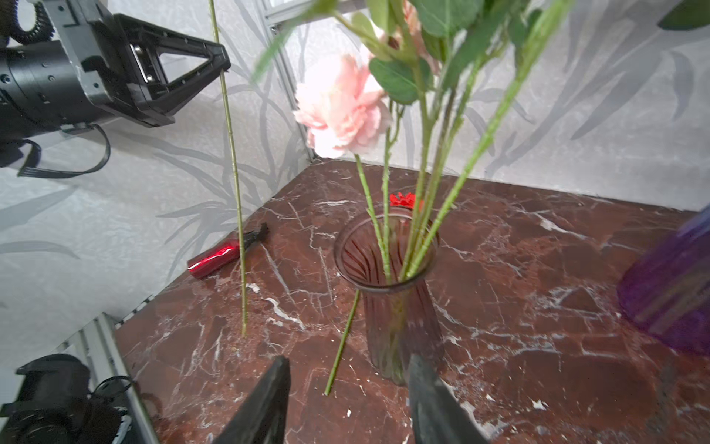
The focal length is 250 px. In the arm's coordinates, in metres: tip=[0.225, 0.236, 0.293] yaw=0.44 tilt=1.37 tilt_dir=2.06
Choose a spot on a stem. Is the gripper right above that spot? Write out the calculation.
Stem: at (331, 378)
Where the gripper would land: below the picture
Error right in the picture: about -0.092 m
Error up in the picture: about 0.110 m
Picture right, in the arm's axes = (cos(yaw), sin(yaw)) = (cos(0.44), sin(0.44)) = (0.905, 0.426)
Picture up, in the arm's axes = (-sin(yaw), cos(yaw)) = (-0.426, 0.905)
Move = error right * picture right + error up * picture up = -0.092 * (0.905, 0.426) + 0.110 * (-0.426, 0.905) = (-0.130, 0.060) m
Target = tip + move = (0.225, 0.236) + (-0.130, 0.060) = (0.095, 0.296) m
Length of the move = sqrt((-0.130)^2 + 0.060^2) = 0.143 m
Lined up (within 0.02 m)? 0.143 >= 0.02, so no
